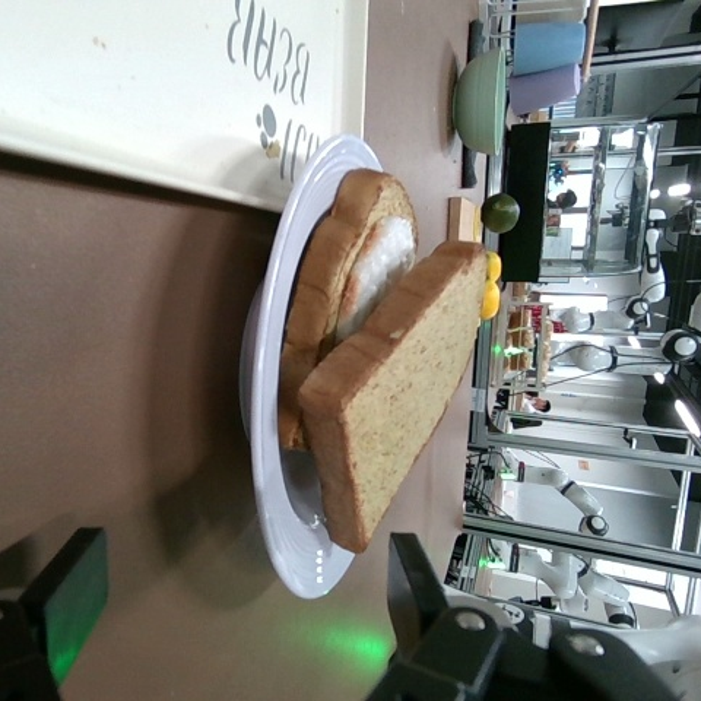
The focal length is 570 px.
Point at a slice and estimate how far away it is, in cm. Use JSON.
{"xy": [374, 400], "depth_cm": 22.8}
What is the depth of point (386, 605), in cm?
58.1
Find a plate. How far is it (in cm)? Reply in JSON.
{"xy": [310, 562], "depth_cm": 25.4}
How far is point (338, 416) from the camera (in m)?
0.209
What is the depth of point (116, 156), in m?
0.162
